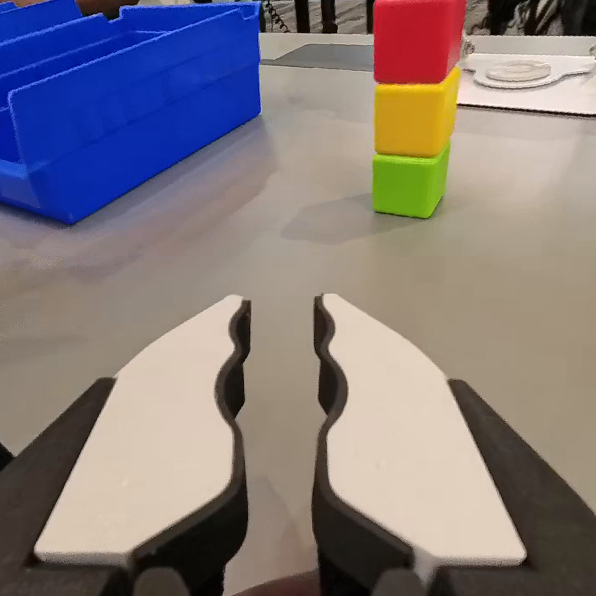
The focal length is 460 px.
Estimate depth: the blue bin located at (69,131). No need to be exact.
Looks like 0.35 m.

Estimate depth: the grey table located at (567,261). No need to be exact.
Looks like 0.27 m.

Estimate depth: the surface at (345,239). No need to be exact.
Looks like 0.32 m.

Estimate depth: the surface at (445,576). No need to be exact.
Looks like 0.06 m.

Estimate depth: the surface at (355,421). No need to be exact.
Looks like 0.08 m.

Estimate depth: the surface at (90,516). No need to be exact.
Looks like 0.06 m.

